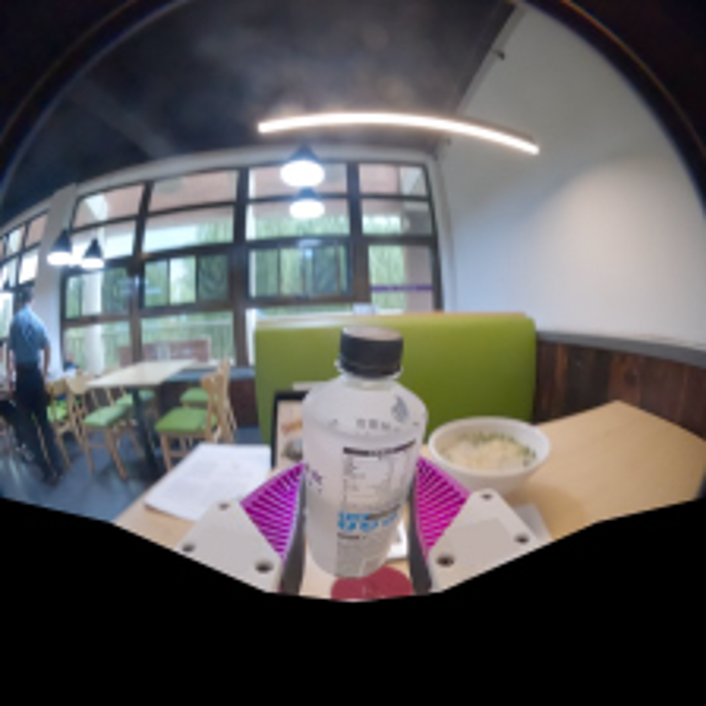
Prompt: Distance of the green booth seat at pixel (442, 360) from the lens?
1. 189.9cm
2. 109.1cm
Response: 2.

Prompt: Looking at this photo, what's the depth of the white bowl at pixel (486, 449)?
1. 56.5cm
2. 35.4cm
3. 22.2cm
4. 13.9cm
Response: 2.

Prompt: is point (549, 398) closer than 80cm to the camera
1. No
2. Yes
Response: 1.

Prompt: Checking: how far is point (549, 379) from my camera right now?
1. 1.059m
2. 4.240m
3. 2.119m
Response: 1.

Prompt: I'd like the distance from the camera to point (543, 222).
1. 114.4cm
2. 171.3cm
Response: 1.

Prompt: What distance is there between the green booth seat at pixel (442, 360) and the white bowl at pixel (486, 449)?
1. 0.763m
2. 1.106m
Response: 1.

